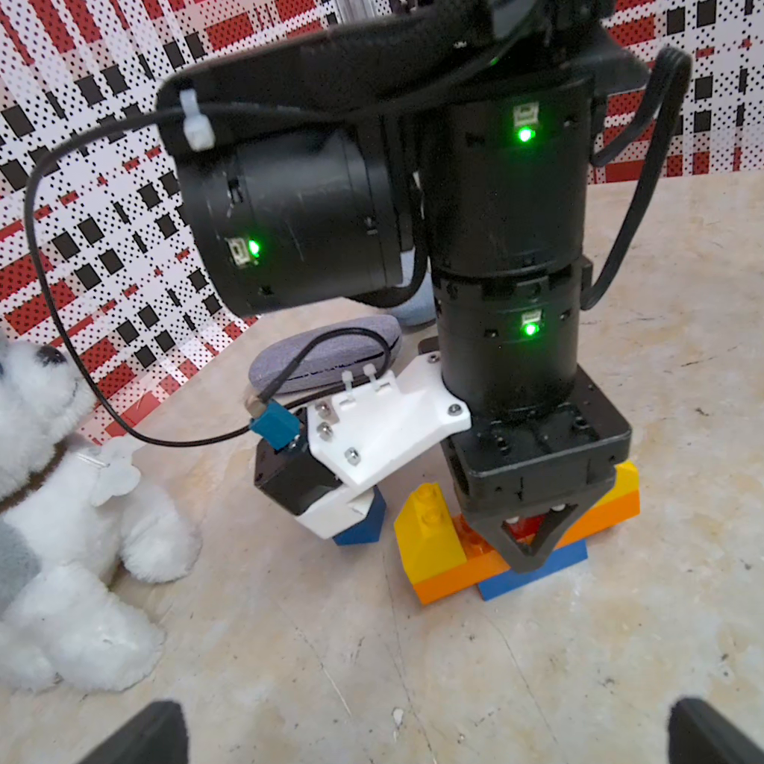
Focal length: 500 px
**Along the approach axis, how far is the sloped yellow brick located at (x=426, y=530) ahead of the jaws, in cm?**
approx. 14.6 cm

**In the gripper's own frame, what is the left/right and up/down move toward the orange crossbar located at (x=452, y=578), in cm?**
1.7 cm to the right, then 9.4 cm down

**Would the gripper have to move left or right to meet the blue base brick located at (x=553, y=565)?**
right

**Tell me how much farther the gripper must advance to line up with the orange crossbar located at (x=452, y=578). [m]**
approx. 0.145 m

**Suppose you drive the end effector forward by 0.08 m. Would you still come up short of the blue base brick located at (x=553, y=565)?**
yes

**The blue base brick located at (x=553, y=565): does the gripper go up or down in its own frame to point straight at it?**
down

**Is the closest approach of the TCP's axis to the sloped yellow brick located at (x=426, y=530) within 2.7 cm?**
no

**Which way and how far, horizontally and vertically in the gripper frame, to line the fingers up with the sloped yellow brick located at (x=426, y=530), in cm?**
0.3 cm to the right, then 6.5 cm down

